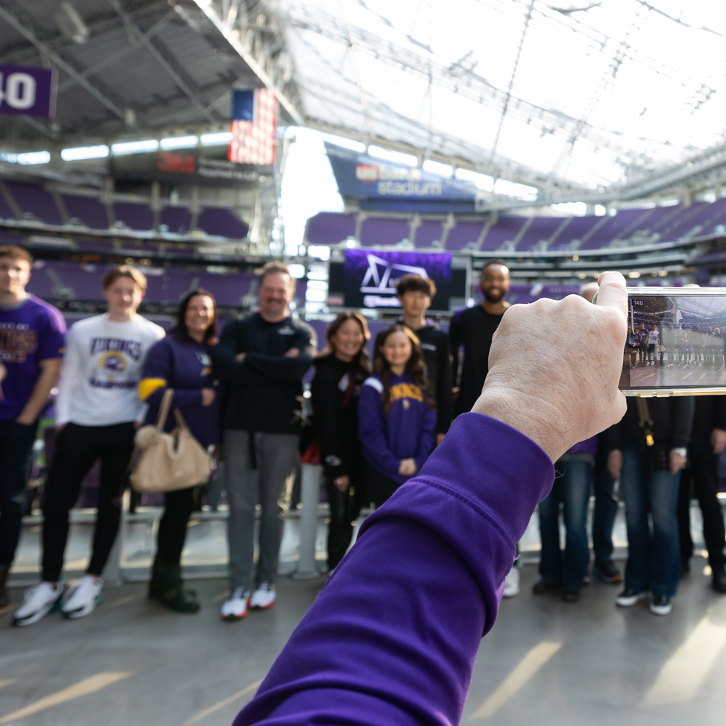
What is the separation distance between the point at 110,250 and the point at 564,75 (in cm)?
1955

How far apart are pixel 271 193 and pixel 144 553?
26.0 metres

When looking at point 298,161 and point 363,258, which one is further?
point 298,161

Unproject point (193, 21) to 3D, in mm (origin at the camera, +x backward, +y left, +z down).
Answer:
(-16263, 4429, -9025)

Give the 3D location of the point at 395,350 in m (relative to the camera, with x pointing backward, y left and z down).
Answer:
(-3.49, -0.19, -0.08)

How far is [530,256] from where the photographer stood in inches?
1082

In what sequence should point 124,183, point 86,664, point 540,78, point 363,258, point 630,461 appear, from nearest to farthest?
1. point 86,664
2. point 630,461
3. point 363,258
4. point 540,78
5. point 124,183

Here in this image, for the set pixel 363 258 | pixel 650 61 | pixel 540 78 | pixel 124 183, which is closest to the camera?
pixel 363 258

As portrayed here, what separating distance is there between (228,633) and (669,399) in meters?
2.67

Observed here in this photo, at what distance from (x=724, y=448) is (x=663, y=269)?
2145 centimetres

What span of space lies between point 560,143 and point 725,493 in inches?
773

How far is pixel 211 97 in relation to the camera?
929 inches

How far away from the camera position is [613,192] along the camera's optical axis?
79.0 feet

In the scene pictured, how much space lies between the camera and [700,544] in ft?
15.1

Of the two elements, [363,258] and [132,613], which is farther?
[363,258]

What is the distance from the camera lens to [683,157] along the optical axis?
62.7ft

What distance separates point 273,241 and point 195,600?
2528 centimetres

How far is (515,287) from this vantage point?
25314mm

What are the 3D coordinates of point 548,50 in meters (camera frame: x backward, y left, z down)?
(-14.80, -4.68, -7.88)

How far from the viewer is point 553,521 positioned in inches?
148

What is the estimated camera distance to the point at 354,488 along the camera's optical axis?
3810mm

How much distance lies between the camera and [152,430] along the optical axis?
3649 millimetres

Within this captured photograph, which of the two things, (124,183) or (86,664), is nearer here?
(86,664)
